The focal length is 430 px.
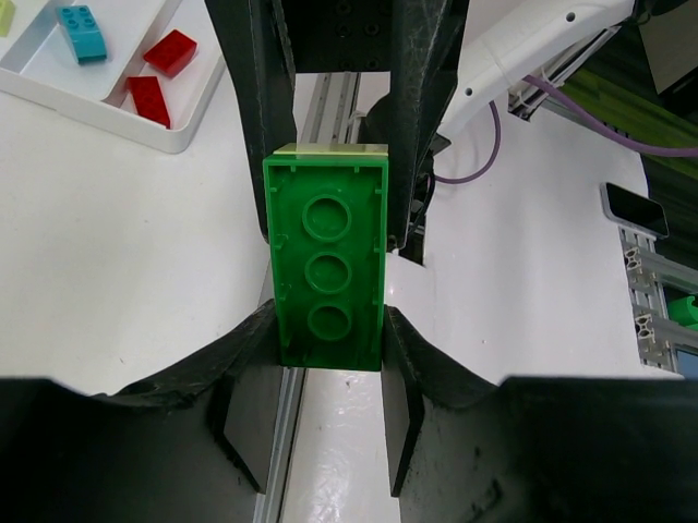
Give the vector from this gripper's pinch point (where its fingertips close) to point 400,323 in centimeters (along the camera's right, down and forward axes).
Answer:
(2.1, 0.0, -2.8)

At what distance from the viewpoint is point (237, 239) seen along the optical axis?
18.88 inches

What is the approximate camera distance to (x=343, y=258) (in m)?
0.122

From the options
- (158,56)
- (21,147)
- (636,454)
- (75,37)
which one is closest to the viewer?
(636,454)

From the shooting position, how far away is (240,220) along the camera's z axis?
19.26 inches

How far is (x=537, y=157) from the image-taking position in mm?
734

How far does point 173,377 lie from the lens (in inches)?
3.20

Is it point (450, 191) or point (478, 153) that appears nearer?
point (450, 191)

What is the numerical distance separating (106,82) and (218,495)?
21.56 inches

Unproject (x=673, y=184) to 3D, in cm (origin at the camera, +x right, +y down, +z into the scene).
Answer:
(190.8, -47.5, 249.0)

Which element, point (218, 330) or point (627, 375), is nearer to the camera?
point (218, 330)

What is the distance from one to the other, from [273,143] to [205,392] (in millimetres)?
79

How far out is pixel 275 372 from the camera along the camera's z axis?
128 millimetres

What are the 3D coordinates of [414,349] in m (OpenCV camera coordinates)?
(0.015, 0.019, 0.100)

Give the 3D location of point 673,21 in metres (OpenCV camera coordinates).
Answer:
(2.161, -1.629, 2.831)

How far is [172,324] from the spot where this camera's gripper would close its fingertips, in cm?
32.2

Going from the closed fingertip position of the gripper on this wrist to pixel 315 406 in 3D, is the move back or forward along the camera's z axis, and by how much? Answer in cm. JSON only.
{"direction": "forward", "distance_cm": 28.7}

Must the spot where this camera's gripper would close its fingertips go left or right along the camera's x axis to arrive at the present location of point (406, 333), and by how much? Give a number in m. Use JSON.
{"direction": "right", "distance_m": 0.021}

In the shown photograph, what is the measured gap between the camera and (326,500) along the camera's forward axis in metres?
0.407

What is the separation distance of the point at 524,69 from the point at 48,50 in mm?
516

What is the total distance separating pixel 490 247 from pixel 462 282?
81 mm

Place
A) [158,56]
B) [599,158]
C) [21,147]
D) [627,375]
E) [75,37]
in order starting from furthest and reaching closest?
[599,158] > [627,375] > [158,56] > [75,37] > [21,147]

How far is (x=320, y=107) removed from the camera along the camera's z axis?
2.007 feet

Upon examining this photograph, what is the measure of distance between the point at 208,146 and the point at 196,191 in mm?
64

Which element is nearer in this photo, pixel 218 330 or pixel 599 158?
pixel 218 330

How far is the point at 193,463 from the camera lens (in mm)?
63

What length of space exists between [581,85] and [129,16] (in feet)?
8.906
